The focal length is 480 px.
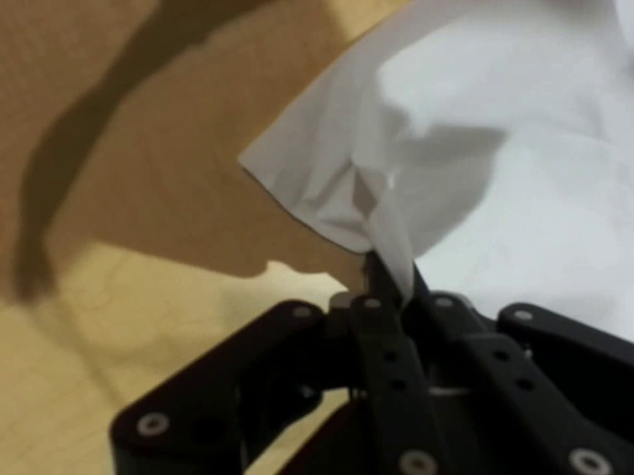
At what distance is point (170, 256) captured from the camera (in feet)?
0.518

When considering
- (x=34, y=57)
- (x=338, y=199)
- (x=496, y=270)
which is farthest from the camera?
(x=496, y=270)

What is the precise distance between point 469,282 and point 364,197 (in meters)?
0.054

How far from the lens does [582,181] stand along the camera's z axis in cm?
17.3

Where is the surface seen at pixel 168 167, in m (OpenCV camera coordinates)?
(-0.045, -0.021, 0.146)

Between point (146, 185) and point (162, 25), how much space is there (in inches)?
1.81

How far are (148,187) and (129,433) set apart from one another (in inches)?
3.32

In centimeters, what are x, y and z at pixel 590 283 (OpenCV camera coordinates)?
(10.5, 1.8, 19.0)

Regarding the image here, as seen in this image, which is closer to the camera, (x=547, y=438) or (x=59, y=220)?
(x=547, y=438)

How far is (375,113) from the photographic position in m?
0.149

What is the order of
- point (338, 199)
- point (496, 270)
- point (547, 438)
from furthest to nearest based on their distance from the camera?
point (496, 270), point (338, 199), point (547, 438)

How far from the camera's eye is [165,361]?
17.4cm

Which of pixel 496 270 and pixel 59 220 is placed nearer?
pixel 59 220

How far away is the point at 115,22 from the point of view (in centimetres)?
12.8

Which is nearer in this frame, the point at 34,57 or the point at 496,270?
the point at 34,57

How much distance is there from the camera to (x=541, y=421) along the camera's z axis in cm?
7.9

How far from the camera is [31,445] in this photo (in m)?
0.176

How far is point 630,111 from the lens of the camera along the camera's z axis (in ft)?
0.539

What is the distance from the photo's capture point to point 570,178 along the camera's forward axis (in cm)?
17.1

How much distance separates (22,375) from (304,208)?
0.113 meters

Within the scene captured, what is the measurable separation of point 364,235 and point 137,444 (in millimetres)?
102

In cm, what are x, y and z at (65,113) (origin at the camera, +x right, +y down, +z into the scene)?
(-7.1, -3.5, 13.4)

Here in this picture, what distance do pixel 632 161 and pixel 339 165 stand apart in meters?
0.104
